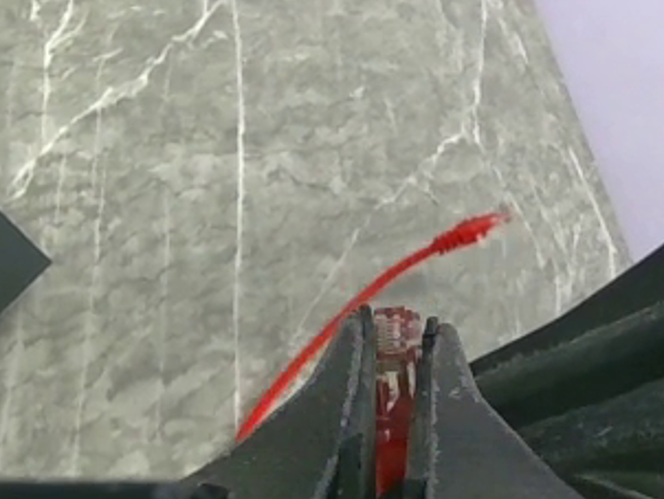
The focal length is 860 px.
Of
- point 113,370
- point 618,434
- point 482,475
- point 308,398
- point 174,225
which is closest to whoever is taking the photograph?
point 482,475

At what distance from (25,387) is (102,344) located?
1.48 inches

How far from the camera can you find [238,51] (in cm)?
49.2

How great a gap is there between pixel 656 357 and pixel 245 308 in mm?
293

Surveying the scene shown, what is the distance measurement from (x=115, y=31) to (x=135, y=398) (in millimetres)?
182

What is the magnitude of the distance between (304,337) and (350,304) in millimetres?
42

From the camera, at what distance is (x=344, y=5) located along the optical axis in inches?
22.71

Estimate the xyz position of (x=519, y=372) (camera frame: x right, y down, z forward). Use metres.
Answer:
(0.036, 0.023, 0.160)

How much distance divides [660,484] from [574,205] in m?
0.578

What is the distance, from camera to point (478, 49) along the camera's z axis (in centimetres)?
68.1

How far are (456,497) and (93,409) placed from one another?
31.2cm

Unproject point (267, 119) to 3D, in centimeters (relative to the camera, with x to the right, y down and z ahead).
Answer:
(-3.5, -7.3, 49.1)

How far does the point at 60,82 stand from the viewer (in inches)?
16.05

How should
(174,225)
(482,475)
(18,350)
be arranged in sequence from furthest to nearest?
1. (174,225)
2. (18,350)
3. (482,475)

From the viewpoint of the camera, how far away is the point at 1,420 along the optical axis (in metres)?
0.340

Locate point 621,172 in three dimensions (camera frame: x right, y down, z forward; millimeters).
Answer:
(268, -71, 770)

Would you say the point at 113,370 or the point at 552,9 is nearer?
the point at 113,370

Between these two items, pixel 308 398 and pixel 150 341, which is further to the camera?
pixel 150 341

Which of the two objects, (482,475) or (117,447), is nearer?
(482,475)

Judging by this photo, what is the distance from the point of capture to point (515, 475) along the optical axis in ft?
0.266

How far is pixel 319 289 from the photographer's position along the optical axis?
473 millimetres

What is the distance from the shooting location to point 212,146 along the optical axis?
1.497 feet

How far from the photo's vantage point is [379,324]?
0.460 feet
